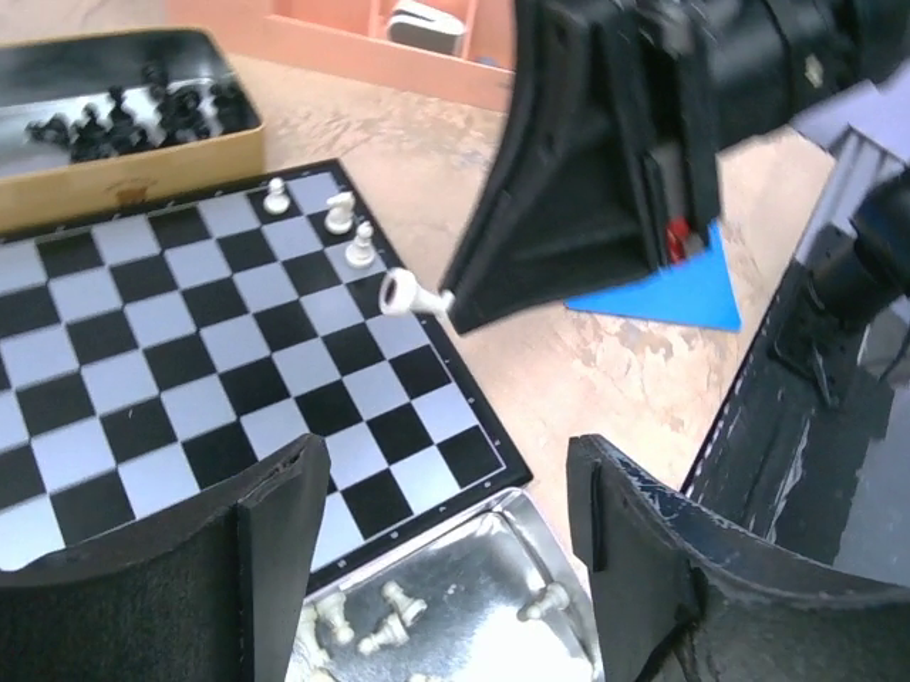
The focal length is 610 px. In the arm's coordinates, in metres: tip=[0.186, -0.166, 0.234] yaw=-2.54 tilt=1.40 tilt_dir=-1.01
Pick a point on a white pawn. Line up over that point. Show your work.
White pawn: pixel (408, 607)
Going straight down, the gripper lands at: (369, 604)
Gap right in the image ~ 0.021 m
Gap up in the image ~ 0.000 m
Image right, in the arm's axes = (cos(yaw), sin(yaw)) = (cos(-2.54), sin(-2.54)) = (-0.824, -0.566)
Image up, in the arm's axes = (-sin(yaw), cos(yaw)) = (0.566, -0.824)
Move = gap right * image right + gap up * image up = 0.021 * (-0.824, -0.566) + 0.000 * (0.566, -0.824) = (-0.017, -0.012) m
Target = tip + move = (0.186, -0.166) + (-0.017, -0.012) = (0.169, -0.178) m
Distance to move = sqrt((-0.017)**2 + (-0.012)**2) = 0.021 m
Lined up already (within 0.02 m)? 0.021 >= 0.02, so no
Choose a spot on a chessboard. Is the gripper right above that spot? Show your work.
Chessboard: pixel (124, 347)
Going straight down, the gripper lands at: (369, 604)
Gap right in the image ~ -0.153 m
Gap up in the image ~ 0.128 m
Image right, in the arm's axes = (cos(yaw), sin(yaw)) = (cos(-2.54), sin(-2.54)) = (-0.824, -0.566)
Image up, in the arm's axes = (-sin(yaw), cos(yaw)) = (0.566, -0.824)
Move = gap right * image right + gap up * image up = -0.153 * (-0.824, -0.566) + 0.128 * (0.566, -0.824) = (0.199, -0.019) m
Target = tip + move = (0.186, -0.166) + (0.199, -0.019) = (0.385, -0.185) m
Distance to move = sqrt(0.199**2 + (-0.019)**2) = 0.200 m
Lined up (within 0.02 m)? 0.200 >= 0.02, so no
